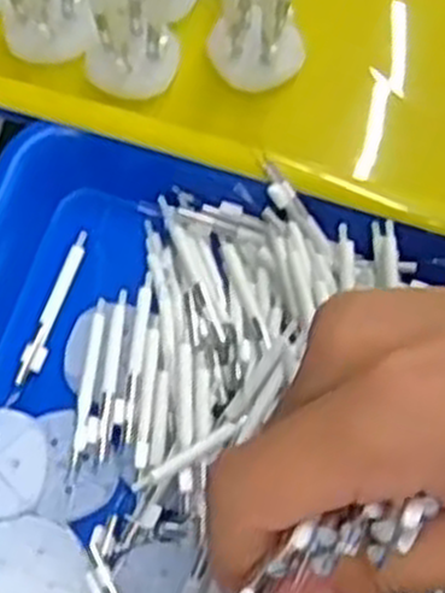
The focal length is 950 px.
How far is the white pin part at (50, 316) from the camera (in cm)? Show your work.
Opposite edges: (86, 231), (22, 386)
Physical size ≈ 6.0 cm
Apparent size = √((86 − 22)² + (386 − 231)²) = 168 px
Depth = focal length × physical size ÷ apparent size = 950 × 6.0 ÷ 168 = 33.9 cm
